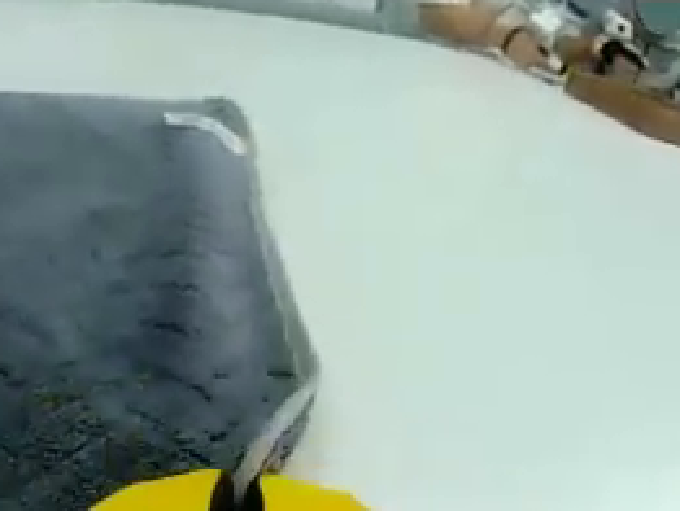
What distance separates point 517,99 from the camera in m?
0.740

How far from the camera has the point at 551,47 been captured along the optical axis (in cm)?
112.0

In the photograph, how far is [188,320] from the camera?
167 mm

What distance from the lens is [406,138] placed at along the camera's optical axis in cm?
42.2

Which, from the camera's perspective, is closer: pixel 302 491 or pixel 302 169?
pixel 302 491

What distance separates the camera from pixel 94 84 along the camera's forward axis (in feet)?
1.286

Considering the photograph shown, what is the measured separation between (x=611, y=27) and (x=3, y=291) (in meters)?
1.586

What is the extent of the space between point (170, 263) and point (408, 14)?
1531mm

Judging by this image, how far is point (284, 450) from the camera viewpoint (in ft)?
0.435

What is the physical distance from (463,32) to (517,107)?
0.655 m

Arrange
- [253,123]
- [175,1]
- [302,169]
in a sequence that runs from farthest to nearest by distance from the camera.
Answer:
1. [175,1]
2. [253,123]
3. [302,169]

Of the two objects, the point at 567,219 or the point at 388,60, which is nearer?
the point at 567,219

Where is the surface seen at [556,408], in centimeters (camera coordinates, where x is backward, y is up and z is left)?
(-18.0, -5.4, -7.9)

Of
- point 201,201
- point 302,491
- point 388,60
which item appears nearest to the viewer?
point 302,491

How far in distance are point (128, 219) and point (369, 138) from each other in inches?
9.07

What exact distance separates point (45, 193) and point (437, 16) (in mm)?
1265

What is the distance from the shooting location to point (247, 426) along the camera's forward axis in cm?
13.7

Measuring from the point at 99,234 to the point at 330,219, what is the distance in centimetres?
11.3

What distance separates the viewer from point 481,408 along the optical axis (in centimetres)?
17.3

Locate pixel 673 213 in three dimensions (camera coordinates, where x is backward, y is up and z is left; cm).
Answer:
(-43.9, 3.2, -31.3)

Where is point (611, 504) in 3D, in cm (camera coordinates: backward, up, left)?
(-14.4, -7.7, -8.9)

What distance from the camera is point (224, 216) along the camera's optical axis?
224 mm
